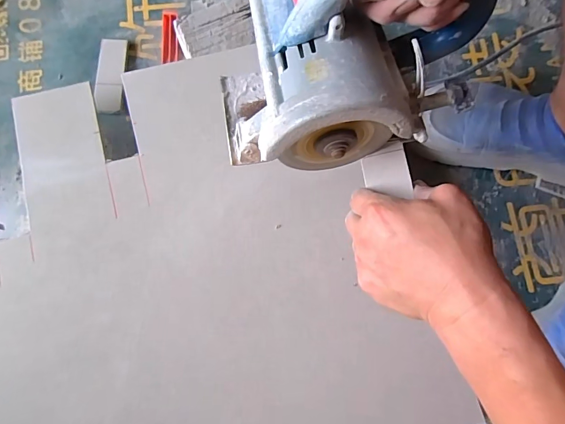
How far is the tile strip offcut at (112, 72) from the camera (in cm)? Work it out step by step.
Opposite edges: (113, 39), (106, 113)
Actual size ≈ 10.6 cm
Size in pixels = √((113 - 106)² + (113 - 39)²) = 74 px
Focal length ≈ 370 px
Distance = focal length × actual size / size in pixels = 370 × 10.6 / 74 = 53.0 cm
